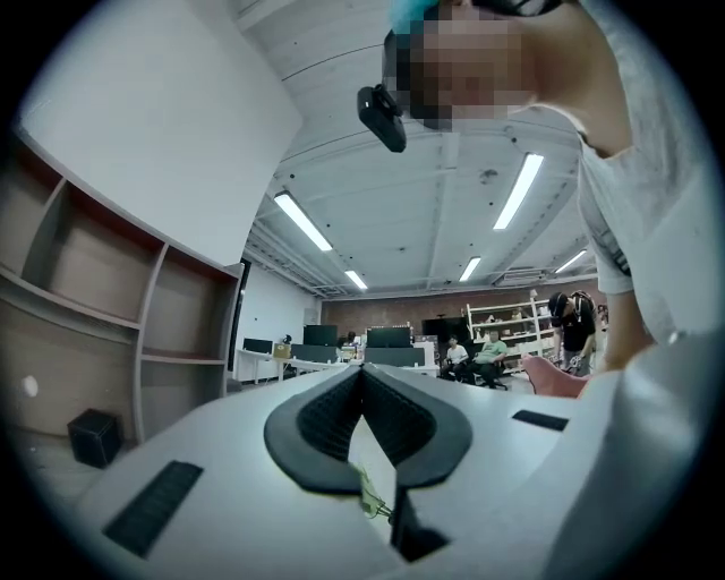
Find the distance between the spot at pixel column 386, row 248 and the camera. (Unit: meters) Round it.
About 3.3 meters.

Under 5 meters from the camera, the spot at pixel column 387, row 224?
Yes.

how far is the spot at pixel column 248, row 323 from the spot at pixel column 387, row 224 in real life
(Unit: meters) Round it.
About 3.4 meters.

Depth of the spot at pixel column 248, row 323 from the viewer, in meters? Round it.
About 3.2 meters.

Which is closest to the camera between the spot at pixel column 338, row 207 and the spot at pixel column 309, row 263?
The spot at pixel column 338, row 207.

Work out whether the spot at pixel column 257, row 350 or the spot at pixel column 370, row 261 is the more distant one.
The spot at pixel column 370, row 261.

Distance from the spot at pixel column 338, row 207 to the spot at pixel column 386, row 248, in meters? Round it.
About 1.4 meters.

